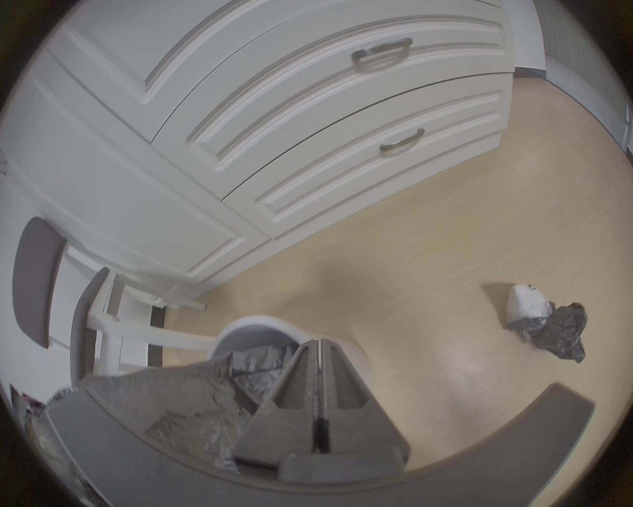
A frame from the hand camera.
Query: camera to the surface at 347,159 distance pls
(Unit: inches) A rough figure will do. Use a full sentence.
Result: From the viewpoint of this photo, the surface at 347,159 is 13 inches away.
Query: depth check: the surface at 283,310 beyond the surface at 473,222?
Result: Yes
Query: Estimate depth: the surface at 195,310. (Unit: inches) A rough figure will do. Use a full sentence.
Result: The surface at 195,310 appears at a camera distance of 26 inches.
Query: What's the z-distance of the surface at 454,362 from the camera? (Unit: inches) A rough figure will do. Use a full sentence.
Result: The surface at 454,362 appears at a camera distance of 9 inches.
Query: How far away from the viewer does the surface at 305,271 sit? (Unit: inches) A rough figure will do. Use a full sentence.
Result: The range from the camera to the surface at 305,271 is 19 inches.
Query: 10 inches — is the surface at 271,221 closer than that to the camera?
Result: No
